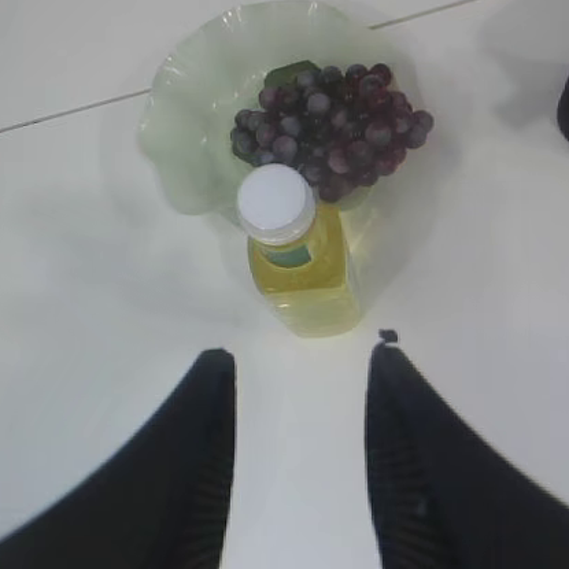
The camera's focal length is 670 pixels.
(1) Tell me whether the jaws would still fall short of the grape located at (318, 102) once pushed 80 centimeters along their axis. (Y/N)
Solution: N
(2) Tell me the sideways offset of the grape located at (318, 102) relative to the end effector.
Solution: Right 1.8 centimeters
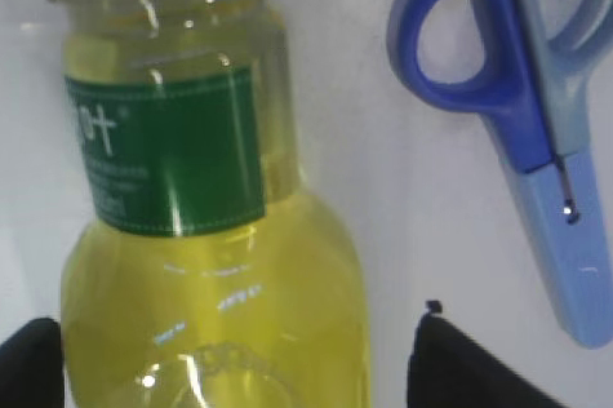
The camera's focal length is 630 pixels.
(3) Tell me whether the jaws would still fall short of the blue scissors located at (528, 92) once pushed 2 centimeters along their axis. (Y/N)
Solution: Y
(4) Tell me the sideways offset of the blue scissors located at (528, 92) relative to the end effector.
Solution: Right 6.7 centimeters
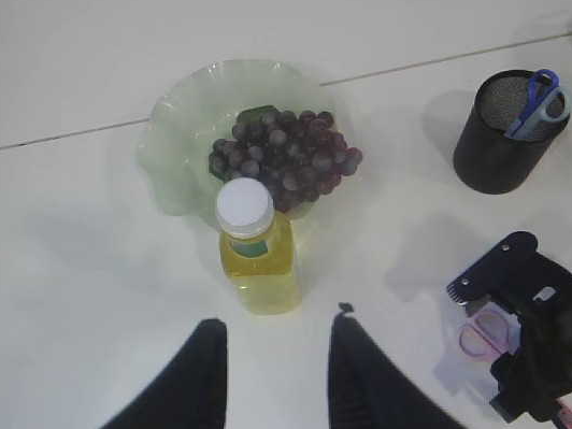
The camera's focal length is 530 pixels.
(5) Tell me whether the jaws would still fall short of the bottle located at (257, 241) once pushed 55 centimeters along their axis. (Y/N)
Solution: N
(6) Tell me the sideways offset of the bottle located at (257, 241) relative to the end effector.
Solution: Left 1.2 centimeters
